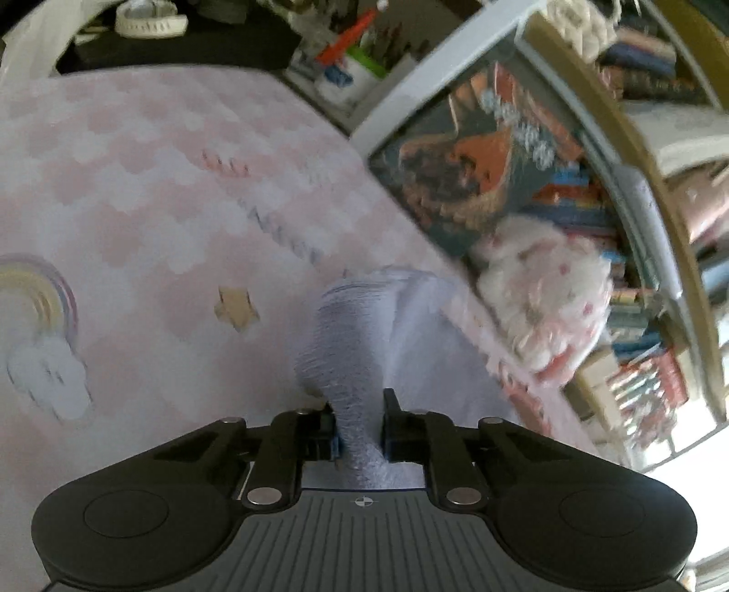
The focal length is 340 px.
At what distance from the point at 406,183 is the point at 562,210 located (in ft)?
0.86

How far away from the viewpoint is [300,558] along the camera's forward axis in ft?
0.14

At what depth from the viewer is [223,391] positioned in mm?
145

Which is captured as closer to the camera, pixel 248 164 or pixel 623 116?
pixel 248 164

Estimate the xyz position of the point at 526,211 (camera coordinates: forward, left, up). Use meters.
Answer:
(0.453, -0.241, 0.155)

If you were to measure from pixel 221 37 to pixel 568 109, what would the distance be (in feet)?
1.86

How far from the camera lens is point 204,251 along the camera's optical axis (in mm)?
177

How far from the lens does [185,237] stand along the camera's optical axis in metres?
0.17

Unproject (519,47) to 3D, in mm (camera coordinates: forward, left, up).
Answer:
(378, -247, 429)

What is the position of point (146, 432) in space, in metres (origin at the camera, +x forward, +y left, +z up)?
(0.109, 0.087, -0.047)

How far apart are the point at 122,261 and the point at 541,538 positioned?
0.19 meters

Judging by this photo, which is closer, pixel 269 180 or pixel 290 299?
pixel 290 299

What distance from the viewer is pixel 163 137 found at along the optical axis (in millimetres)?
194

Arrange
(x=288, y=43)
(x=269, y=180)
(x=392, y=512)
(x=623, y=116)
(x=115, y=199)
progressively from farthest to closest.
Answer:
(x=288, y=43) > (x=623, y=116) > (x=269, y=180) > (x=115, y=199) > (x=392, y=512)

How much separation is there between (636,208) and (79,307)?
1.877ft

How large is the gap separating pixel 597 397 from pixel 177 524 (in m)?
0.70

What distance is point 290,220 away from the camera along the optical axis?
0.807 feet

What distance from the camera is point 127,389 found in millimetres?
113

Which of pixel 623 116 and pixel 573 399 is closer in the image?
pixel 623 116

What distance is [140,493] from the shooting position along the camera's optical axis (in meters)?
0.05

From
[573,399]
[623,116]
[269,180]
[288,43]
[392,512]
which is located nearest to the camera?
[392,512]

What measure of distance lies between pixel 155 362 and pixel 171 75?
0.976ft

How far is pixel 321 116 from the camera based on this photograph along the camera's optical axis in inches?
16.21
